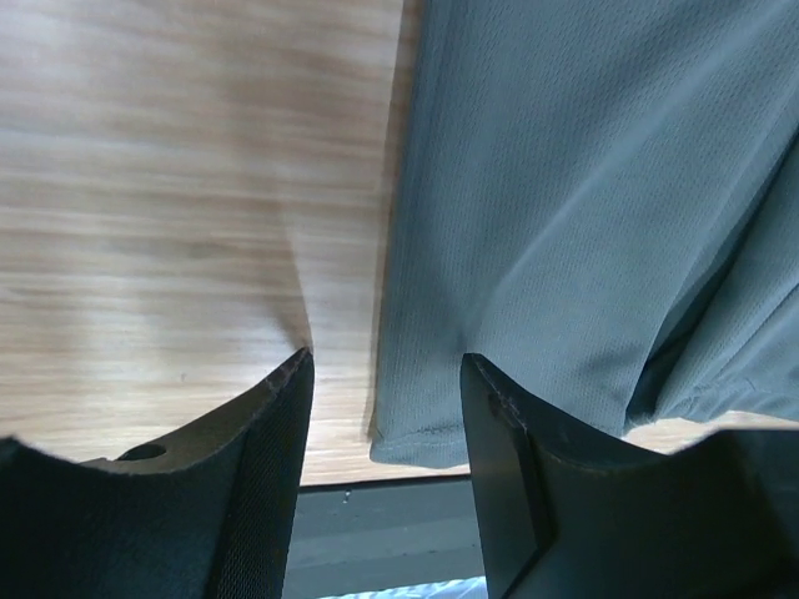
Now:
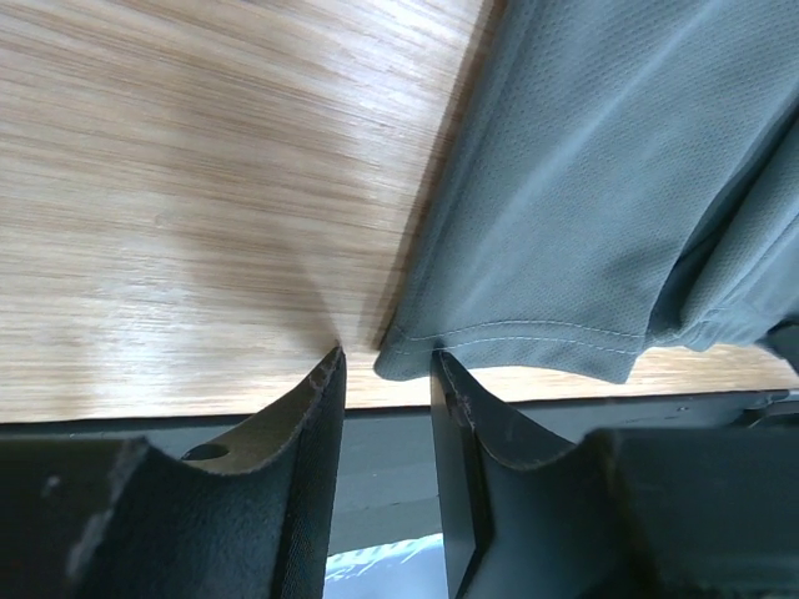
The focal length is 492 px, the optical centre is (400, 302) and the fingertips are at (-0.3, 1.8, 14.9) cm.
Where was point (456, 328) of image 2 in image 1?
[440, 427]
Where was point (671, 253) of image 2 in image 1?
[638, 356]
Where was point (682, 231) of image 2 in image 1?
[641, 338]
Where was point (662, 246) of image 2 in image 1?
[629, 349]
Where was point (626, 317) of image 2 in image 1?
[601, 413]
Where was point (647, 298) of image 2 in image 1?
[619, 396]
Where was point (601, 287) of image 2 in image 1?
[574, 386]
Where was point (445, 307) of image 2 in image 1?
[422, 410]
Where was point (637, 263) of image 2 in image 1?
[606, 365]
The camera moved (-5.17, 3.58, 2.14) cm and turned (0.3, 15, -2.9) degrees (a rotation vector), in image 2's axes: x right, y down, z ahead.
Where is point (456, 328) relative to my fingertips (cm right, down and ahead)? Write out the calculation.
In image 1: (440, 427)
Lens distortion: small
With the camera's turn undone = (440, 427) rotated by (-0.3, -15, 2.9) degrees = (304, 430)
Disparity in x = 304 − 456 = -152 px
Pixels from centre = 304 − 400 = -96 px
Depth = (focal length × move right − pixels from centre × move ahead) ÷ disparity = (492 × (-5.17) − (-96) × 2.14) ÷ (-152) = (-2543.64 − (-205.44)) ÷ (-152) = -2338.2 ÷ (-152) = 15.4 cm
Right of the camera = (x − centre x) × depth ÷ focal length = (456 − 400) × 15.4 ÷ 492 = 1.8 cm
Down from the camera = (y − centre y) × depth ÷ focal length = (328 − 302) × 15.4 ÷ 492 = 0.8 cm
From the fingertips = (right, down, depth) − fingertips = (1.8, 0.8, 15.4) − (-0.3, 1.8, 14.9) = (2.1, -1.0, 0.5) cm
Would the fingertips close on that exact spot? maybe
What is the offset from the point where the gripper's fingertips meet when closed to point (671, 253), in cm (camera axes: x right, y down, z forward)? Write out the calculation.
In image 1: (638, 356)
Lens distortion: small
With the camera's turn undone = (638, 356) rotated by (-0.3, -15, 2.9) degrees = (491, 362)
Disparity in x = 491 − 671 = -180 px
Pixels from centre = 491 − 400 = 91 px
Depth = (focal length × move right − pixels from centre × move ahead) ÷ disparity = (492 × (-5.17) − 91 × 2.14) ÷ (-180) = (-2543.64 − 194.74) ÷ (-180) = -2738.38 ÷ (-180) = 15.2 cm
Right of the camera = (x − centre x) × depth ÷ focal length = (671 − 400) × 15.2 ÷ 492 = 8.4 cm
Down from the camera = (y − centre y) × depth ÷ focal length = (253 − 302) × 15.2 ÷ 492 = -1.5 cm
From the fingertips = (right, down, depth) − fingertips = (8.4, -1.5, 15.2) − (-0.3, 1.8, 14.9) = (8.7, -3.3, 0.3) cm
Would the fingertips close on that exact spot? no
